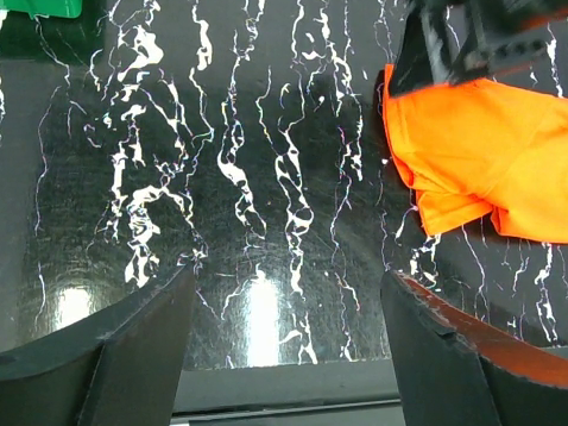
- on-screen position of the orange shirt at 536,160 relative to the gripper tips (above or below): above
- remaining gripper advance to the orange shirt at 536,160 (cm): 27
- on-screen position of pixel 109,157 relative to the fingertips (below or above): above
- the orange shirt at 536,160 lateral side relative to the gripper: right
